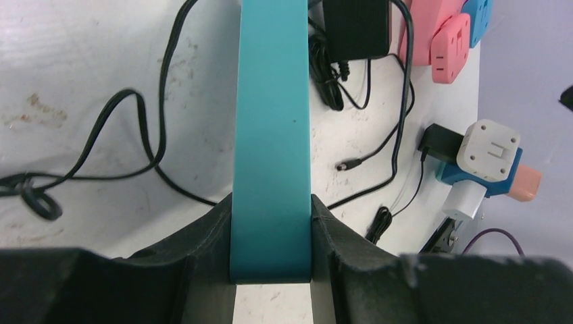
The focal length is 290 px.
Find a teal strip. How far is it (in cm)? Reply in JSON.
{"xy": [271, 251], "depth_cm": 11.1}
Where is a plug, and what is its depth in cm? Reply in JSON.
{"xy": [480, 13], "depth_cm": 32.9}
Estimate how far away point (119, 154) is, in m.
0.15
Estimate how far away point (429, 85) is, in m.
0.38
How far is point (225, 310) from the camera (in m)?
0.10
